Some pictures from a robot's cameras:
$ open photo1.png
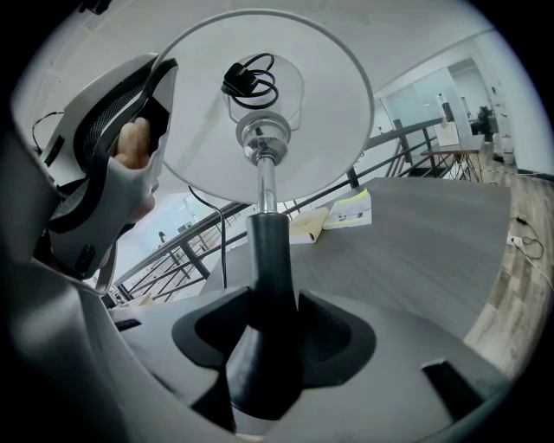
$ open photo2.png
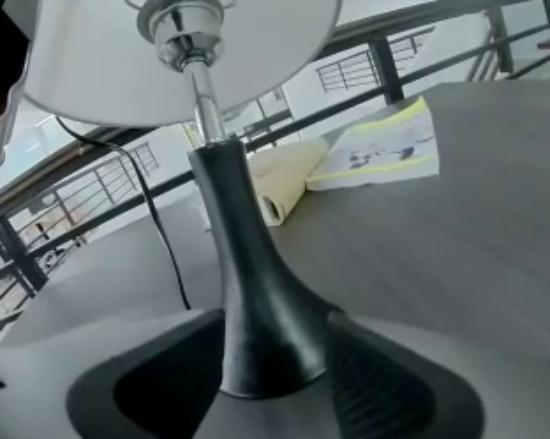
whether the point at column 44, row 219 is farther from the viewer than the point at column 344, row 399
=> Yep.
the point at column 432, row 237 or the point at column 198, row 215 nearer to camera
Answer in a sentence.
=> Pretty sure it's the point at column 432, row 237.
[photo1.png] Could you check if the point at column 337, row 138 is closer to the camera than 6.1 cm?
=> Nope.
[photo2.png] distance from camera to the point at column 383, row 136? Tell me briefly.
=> Roughly 43 cm.
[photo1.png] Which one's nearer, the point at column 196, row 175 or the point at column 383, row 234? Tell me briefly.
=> the point at column 196, row 175
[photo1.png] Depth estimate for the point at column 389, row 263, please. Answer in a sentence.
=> I'd say 23 cm.
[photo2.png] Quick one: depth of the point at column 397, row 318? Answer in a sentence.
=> Its depth is about 18 cm.
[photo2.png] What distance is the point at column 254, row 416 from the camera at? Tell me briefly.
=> Looks like 16 cm.
